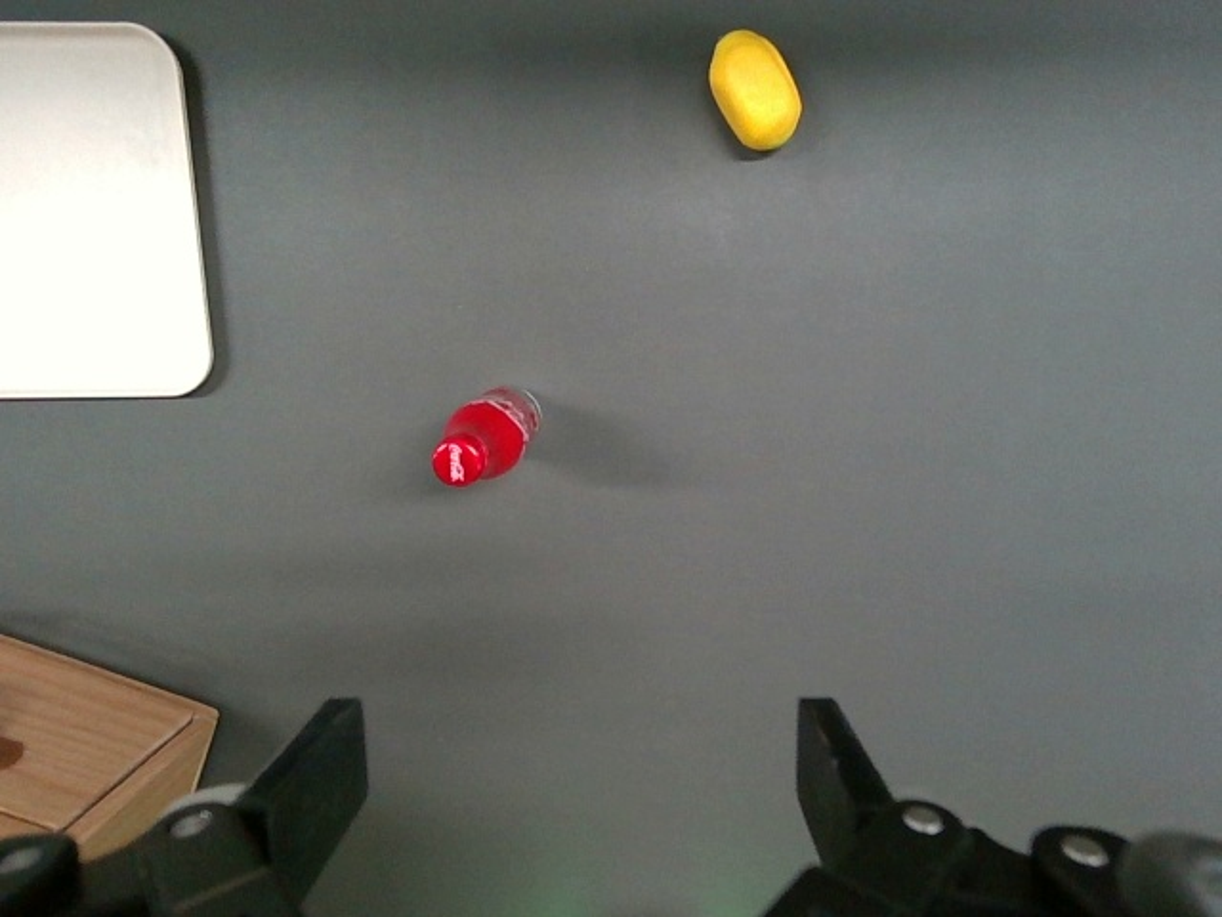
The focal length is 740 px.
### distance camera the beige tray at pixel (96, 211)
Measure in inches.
It's about 22in away.

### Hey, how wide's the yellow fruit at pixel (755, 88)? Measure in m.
Something like 0.06m.

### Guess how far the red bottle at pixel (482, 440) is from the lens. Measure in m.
I'd say 0.43m.

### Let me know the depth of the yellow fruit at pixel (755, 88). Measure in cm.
51cm.

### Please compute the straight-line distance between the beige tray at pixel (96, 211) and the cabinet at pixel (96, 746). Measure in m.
The distance is about 0.40m.

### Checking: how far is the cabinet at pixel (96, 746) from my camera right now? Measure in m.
0.54m.

